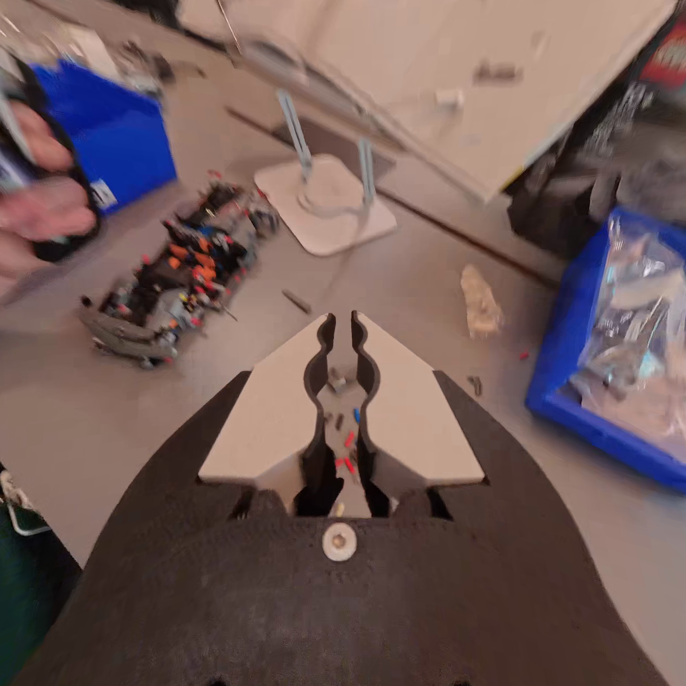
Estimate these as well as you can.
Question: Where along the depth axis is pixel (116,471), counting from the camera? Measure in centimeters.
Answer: ~26.6 centimeters

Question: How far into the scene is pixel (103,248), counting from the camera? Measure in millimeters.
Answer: ~394 millimeters

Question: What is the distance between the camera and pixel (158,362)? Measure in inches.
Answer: ~12.6 inches

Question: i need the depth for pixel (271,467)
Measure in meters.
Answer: ~0.065 meters

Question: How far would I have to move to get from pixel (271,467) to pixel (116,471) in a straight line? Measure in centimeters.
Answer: ~29.3 centimeters

